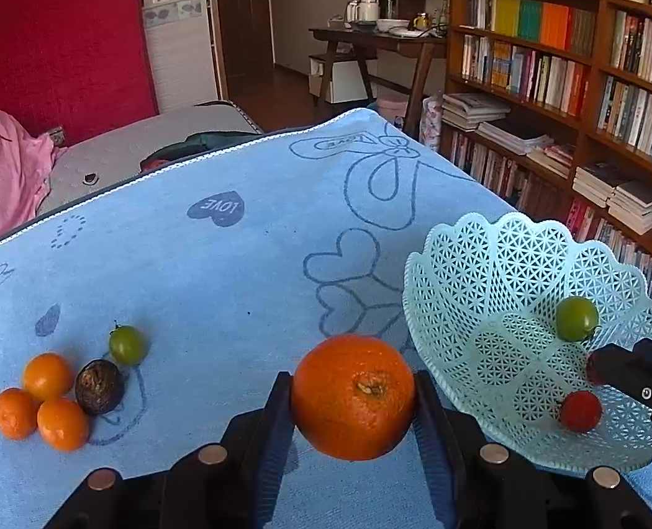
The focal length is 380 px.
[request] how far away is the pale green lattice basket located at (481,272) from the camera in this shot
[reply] 0.279 m
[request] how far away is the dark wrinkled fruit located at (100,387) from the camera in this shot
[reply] 0.221 m
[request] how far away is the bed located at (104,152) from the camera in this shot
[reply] 1.655 m
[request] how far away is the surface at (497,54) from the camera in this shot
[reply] 1.415 m
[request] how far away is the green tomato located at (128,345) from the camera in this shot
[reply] 0.249 m
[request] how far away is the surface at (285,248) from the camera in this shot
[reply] 0.349 m
